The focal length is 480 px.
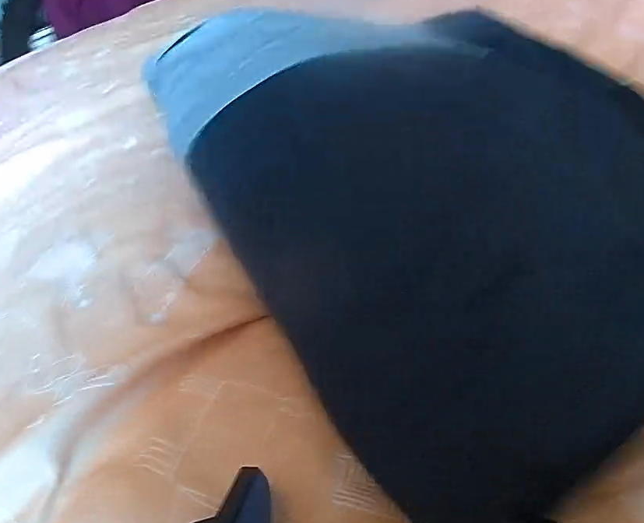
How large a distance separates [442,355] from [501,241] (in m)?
0.041

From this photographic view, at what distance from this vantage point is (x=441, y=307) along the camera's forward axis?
0.134 metres

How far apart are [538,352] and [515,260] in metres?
0.030

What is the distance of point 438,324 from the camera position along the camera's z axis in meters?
0.132

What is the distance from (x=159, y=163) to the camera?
0.837ft

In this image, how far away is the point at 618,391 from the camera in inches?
4.30

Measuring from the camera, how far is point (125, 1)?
43.83 inches

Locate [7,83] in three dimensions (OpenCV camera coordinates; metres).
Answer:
(-0.473, -0.292, 0.573)

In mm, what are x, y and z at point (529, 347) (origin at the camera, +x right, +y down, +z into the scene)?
(57, 22, 121)

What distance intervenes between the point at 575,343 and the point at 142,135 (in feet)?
0.883

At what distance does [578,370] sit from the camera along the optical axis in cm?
11.4

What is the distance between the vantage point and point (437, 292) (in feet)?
0.448

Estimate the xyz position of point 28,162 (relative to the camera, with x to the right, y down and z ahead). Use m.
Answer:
(-0.210, -0.081, 0.293)

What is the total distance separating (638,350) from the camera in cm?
11.4

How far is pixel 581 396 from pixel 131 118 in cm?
31.6

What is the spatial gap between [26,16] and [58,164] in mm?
1385

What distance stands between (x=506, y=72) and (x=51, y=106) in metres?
0.391

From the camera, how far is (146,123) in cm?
29.9
